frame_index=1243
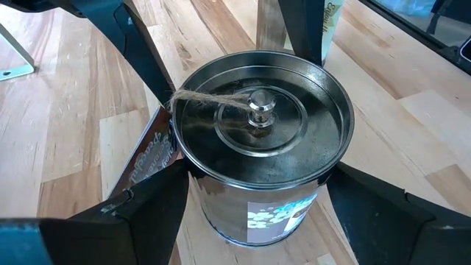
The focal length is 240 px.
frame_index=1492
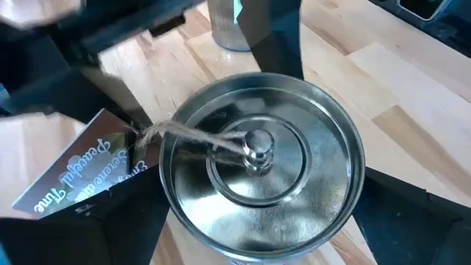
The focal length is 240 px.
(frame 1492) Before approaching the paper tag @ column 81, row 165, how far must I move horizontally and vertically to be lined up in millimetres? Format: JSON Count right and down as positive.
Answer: {"right_mm": -80, "down_mm": -5}
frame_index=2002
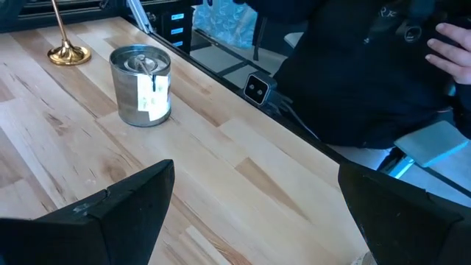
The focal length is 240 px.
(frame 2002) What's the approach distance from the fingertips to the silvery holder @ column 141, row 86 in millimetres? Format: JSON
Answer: {"result_mm": 205}
